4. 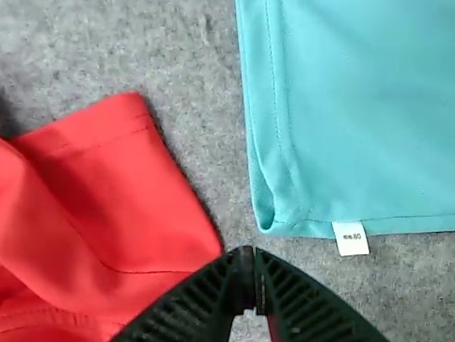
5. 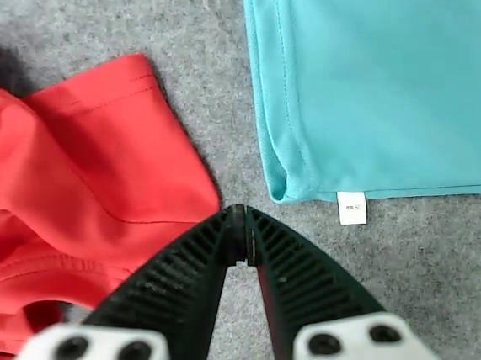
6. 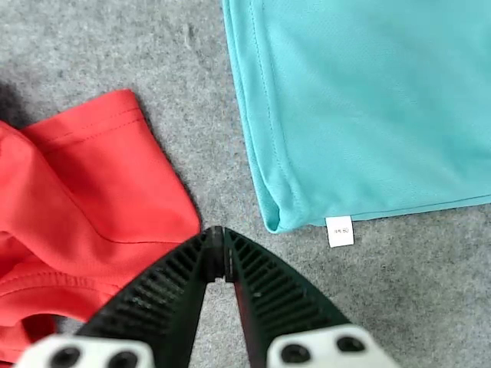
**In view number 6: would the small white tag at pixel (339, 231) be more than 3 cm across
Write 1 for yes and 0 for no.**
0

